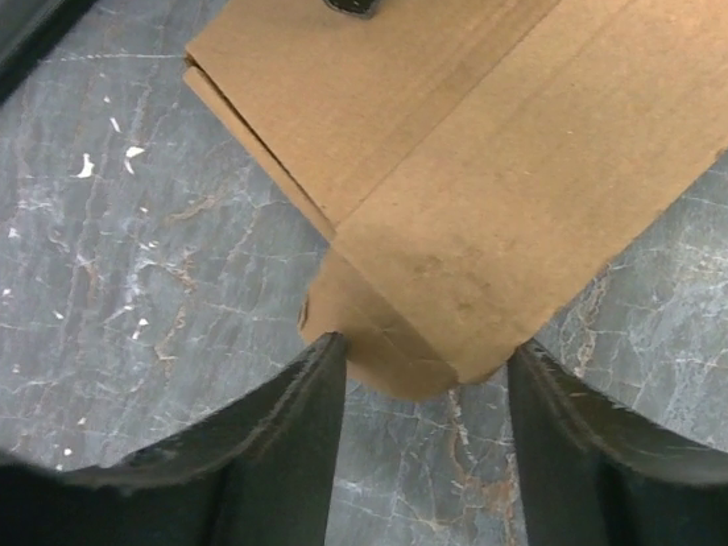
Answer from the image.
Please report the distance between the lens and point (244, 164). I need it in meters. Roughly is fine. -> Maybe 0.23 meters.
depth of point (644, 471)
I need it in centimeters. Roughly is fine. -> I'd estimate 6 centimeters.
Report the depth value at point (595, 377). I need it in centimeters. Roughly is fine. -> Somewhere near 17 centimeters.
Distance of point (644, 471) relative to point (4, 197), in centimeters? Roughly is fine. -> About 29 centimeters apart.
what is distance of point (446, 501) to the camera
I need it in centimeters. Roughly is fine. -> Depth: 18 centimeters.
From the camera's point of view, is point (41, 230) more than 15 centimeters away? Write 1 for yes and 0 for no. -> 1
